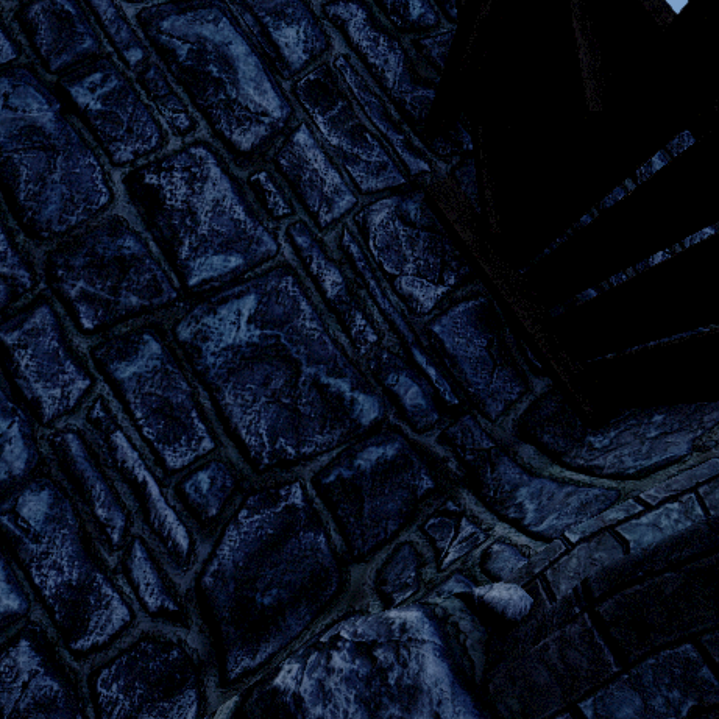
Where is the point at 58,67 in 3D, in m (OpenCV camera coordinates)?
(-1.90, -1.84, 3.12)

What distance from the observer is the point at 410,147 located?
3.21m

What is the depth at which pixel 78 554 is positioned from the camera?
270 cm

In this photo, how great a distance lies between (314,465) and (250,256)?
131cm

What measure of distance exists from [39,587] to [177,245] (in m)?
2.02

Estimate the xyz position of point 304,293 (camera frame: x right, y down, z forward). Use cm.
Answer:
(-33, -40, 301)

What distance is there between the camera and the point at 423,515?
2698 mm

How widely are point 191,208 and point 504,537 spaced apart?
8.27ft

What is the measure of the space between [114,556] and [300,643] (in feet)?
3.74

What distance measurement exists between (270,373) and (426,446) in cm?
100

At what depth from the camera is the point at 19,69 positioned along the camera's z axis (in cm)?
310

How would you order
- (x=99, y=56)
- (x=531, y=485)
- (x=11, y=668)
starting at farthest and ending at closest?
1. (x=99, y=56)
2. (x=11, y=668)
3. (x=531, y=485)

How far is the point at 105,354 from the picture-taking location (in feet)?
9.42

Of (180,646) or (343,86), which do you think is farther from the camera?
(343,86)

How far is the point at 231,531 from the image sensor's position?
2.77m

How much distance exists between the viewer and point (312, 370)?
9.65 ft

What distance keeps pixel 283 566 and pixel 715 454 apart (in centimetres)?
208

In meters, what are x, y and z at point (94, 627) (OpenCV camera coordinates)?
(-1.40, 1.42, 2.65)

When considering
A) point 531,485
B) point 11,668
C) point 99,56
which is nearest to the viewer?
point 531,485

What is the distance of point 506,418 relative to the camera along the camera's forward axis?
115 inches

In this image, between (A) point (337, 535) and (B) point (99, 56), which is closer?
(A) point (337, 535)

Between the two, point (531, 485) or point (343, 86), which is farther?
point (343, 86)

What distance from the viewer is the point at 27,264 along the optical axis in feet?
9.58
